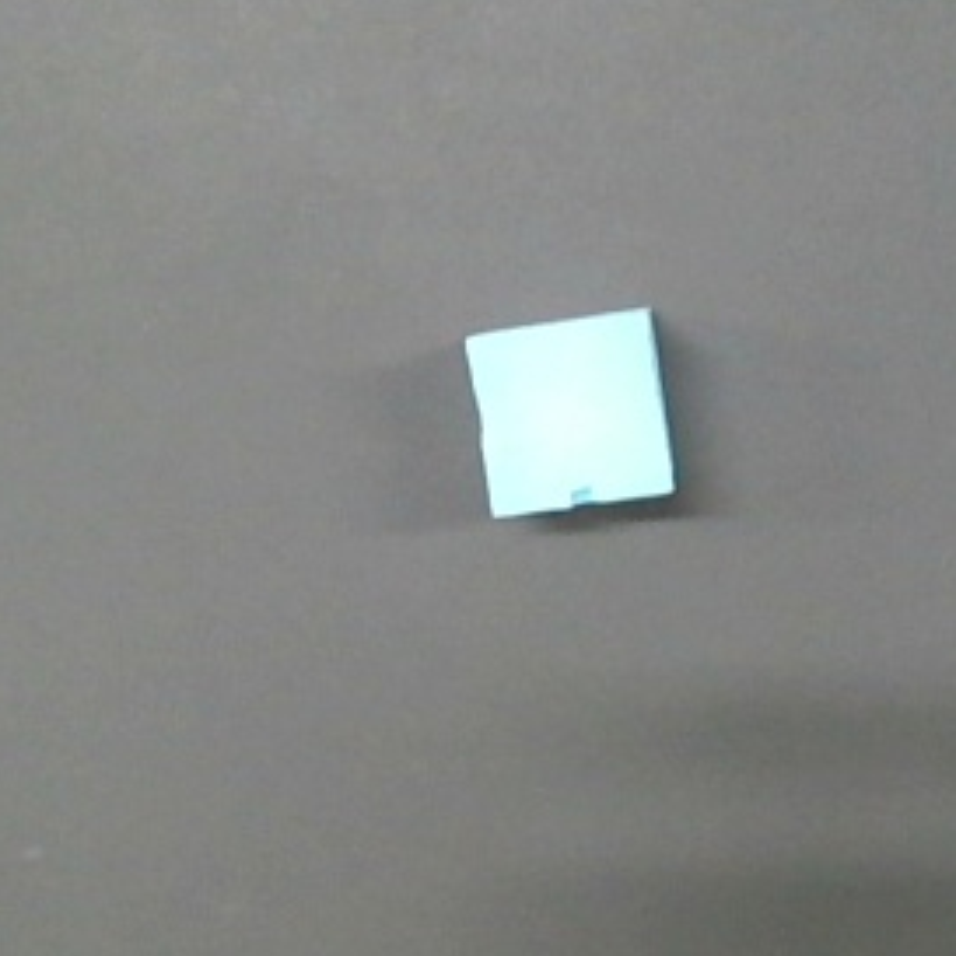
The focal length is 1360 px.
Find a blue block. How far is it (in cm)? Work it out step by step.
Position in the image: (562, 386)
Edges: (481, 427), (664, 400)
Apparent size = sqrt((664 - 481)^2 + (427 - 400)^2) = 185 px
True size: about 6.1 cm
Distance from the camera = focal length * true size / apparent size = 1360 * 6.1 / 185 = 44.8 cm
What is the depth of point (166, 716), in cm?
53.6
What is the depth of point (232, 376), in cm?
50.3
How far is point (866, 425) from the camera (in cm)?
50.1
